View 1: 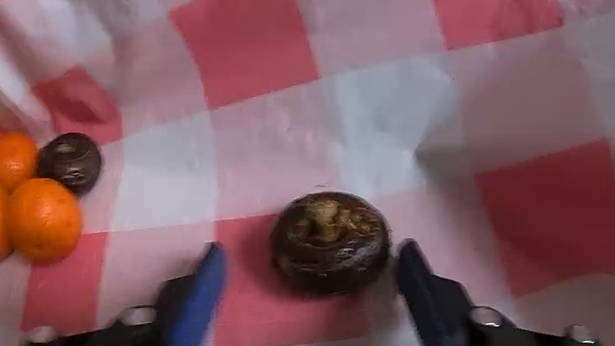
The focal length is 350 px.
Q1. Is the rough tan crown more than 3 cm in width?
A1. no

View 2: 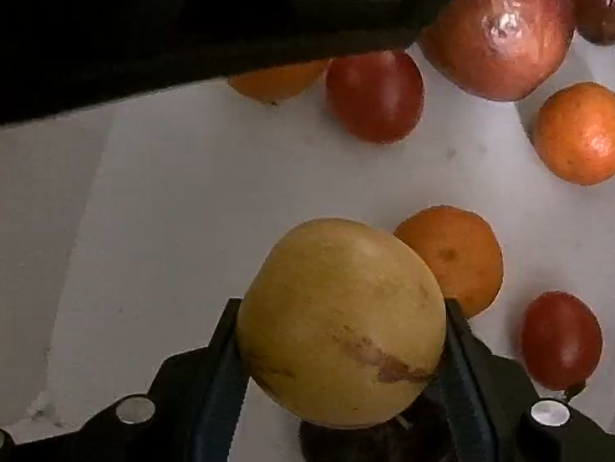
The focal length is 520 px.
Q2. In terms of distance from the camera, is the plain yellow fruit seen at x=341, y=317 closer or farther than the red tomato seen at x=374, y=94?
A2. closer

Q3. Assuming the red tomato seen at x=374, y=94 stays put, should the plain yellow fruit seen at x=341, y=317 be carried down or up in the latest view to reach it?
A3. up

